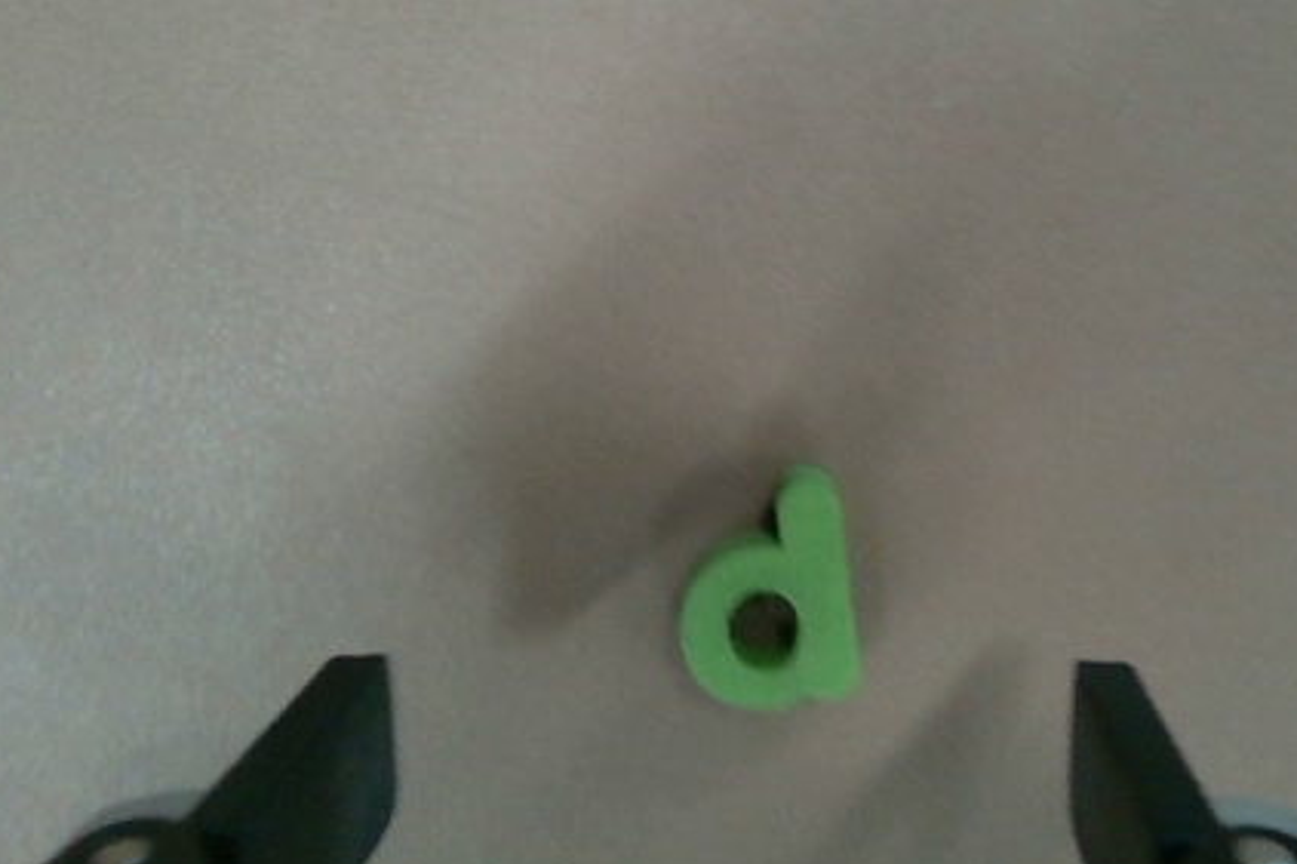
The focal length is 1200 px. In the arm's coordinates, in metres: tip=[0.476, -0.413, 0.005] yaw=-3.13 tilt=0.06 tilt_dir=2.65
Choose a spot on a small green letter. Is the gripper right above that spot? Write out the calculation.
Small green letter: at (772, 601)
Where the gripper would land: (731, 717)
Error right in the image ≈ 0.006 m
Error up in the image ≈ 0.015 m
Image right, in the arm's axes = (cos(yaw), sin(yaw)) = (cos(-3.13), sin(-3.13)) = (-1.000, -0.012)
Image up, in the arm's axes = (-sin(yaw), cos(yaw)) = (0.012, -1.000)
Move = error right * image right + error up * image up = 0.006 * (-1.000, -0.012) + 0.015 * (0.012, -1.000) = (-0.006, -0.015) m
Goal = tip + move = (0.476, -0.413) + (-0.006, -0.015) = (0.470, -0.428) m
Length of the move = sqrt((-0.006)^2 + (-0.015)^2) = 0.016 m
Lined up (within 0.02 m)? 0.016 < 0.02, so yes
